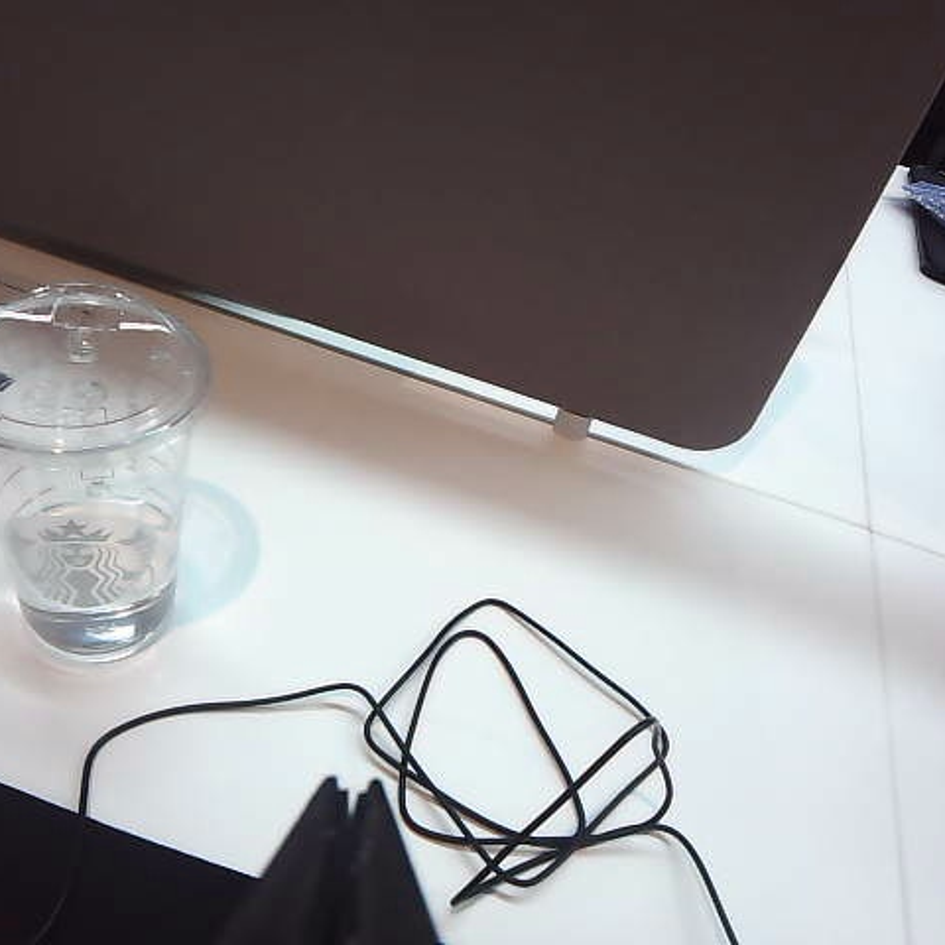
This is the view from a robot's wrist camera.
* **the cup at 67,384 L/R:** left
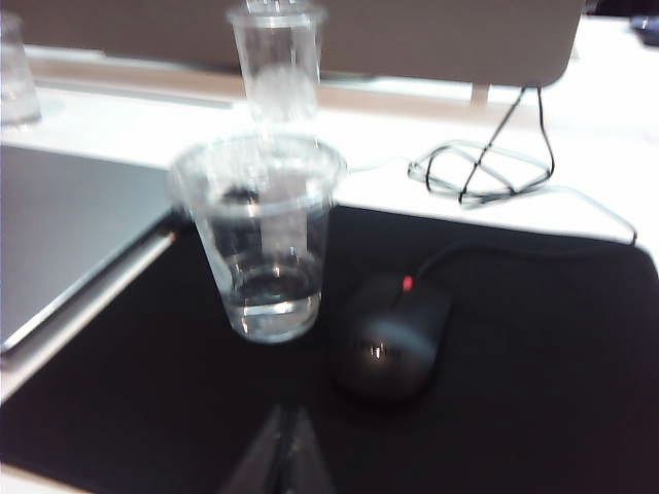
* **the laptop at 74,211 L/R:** left
